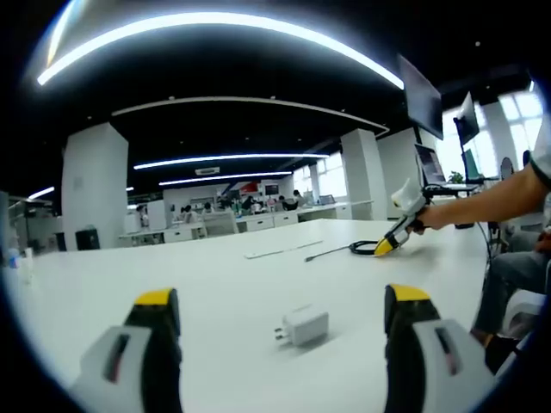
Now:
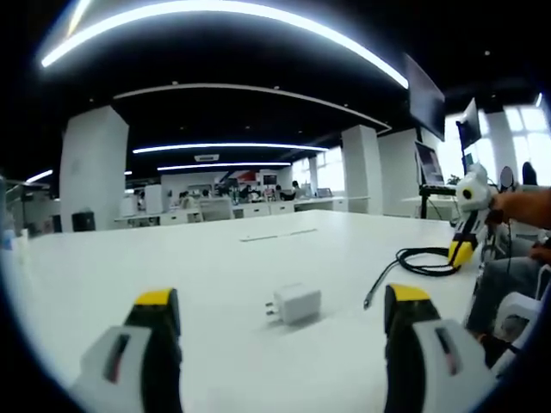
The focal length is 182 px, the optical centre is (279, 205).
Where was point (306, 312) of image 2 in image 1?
[315, 334]
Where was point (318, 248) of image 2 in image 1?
[325, 262]
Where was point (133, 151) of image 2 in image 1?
[133, 167]
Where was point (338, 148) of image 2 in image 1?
[338, 154]
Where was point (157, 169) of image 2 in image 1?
[158, 184]
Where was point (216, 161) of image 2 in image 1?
[217, 173]
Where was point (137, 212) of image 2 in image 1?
[140, 228]
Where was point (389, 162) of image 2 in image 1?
[390, 164]
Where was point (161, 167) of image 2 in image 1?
[162, 182]
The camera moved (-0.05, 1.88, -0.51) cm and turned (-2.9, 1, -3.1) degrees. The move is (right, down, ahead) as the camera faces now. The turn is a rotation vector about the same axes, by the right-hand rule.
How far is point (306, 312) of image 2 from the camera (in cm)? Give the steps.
In image 1: (315, 334)
Lens distortion: too large to triangulate
Depth by eye ≈ 17.6 cm
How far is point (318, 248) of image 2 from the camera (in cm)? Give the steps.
In image 1: (325, 262)
Lens distortion: small
With the camera's turn undone = (325, 262) rotated by (2.9, -1, 3.1) degrees = (318, 254)
Shift in y = 254 - 248 = 6 px, too small to triangulate
Depth by eye ≈ 46.1 cm
